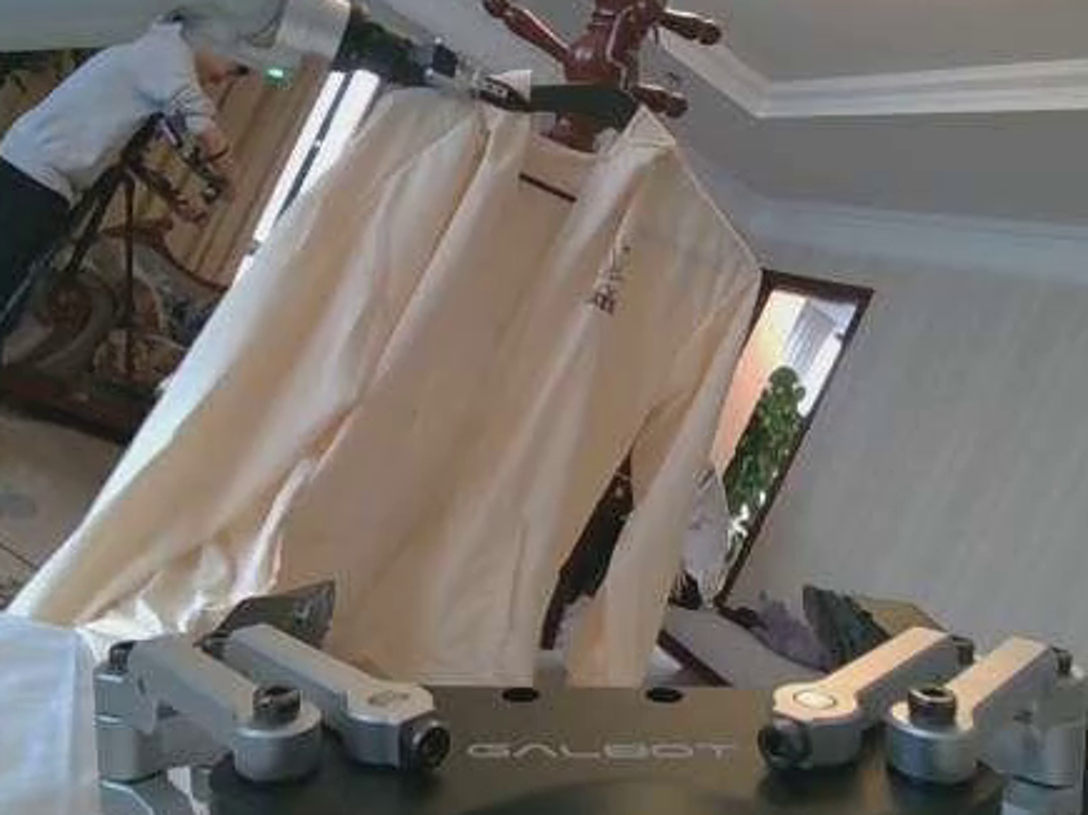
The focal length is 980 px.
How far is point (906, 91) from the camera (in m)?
3.753
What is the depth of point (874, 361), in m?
4.736
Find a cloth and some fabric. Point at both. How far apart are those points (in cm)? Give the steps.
Cloth: pixel (68, 138), depth ≈ 299.6 cm
Fabric: pixel (18, 218), depth ≈ 301.4 cm
Difference in the image plane ≈ 29.4 cm
Depth difference = 301.4 - 299.6 = 1.8 cm
Straight-line distance = sqrt(difference in the image plane^2 + depth difference^2) = sqrt(29.4^2 + 1.8^2) = 29.5 cm
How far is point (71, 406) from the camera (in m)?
3.718
